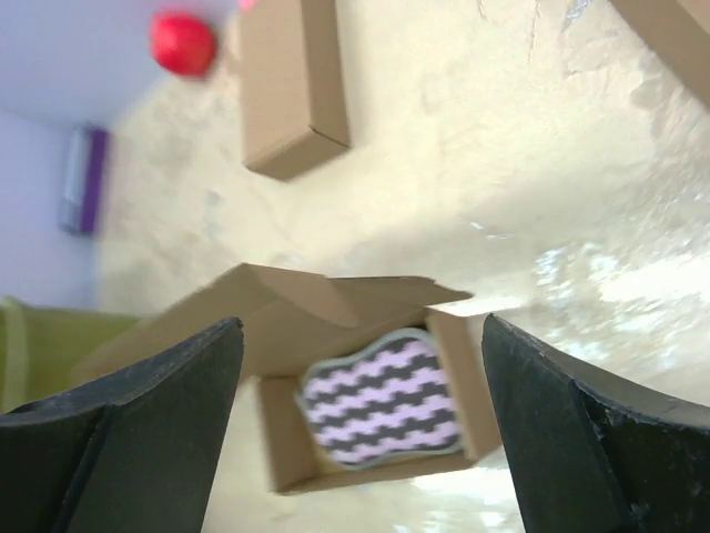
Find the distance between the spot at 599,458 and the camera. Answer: It's 7.4 cm away.
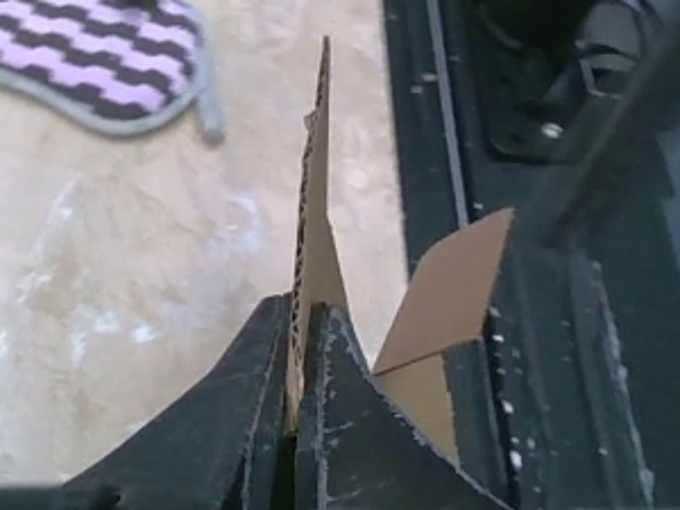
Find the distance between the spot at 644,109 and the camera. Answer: It's 12.0 cm away.
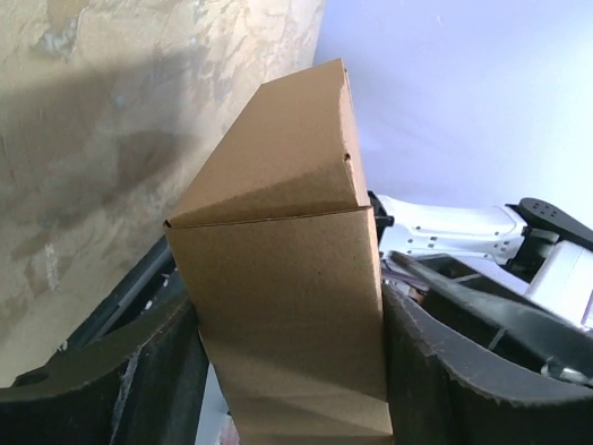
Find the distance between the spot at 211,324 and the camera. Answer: It's 12.2 cm away.
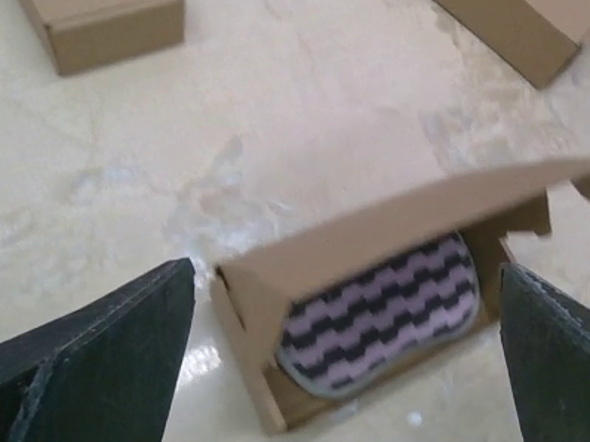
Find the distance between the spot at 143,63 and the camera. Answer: It's 44.1 cm away.
